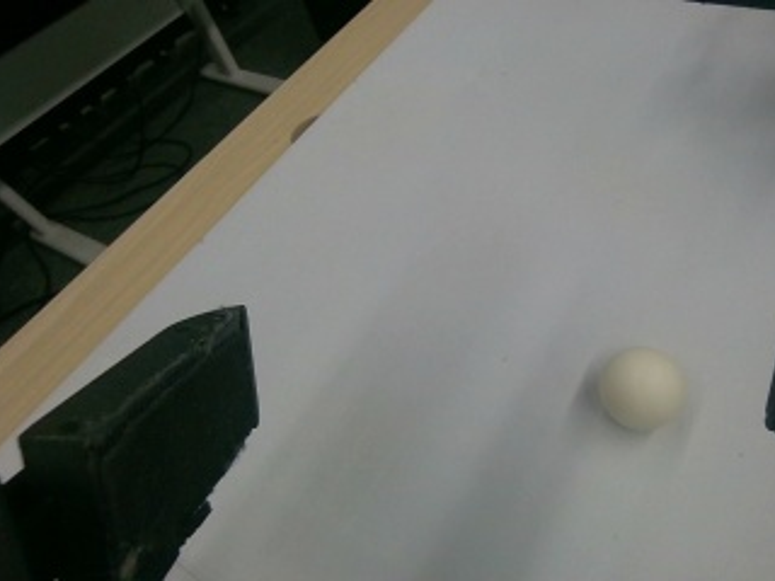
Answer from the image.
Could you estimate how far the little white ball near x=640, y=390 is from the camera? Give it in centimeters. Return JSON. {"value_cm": 24.0}
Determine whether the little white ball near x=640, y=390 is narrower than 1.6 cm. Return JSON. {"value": false}
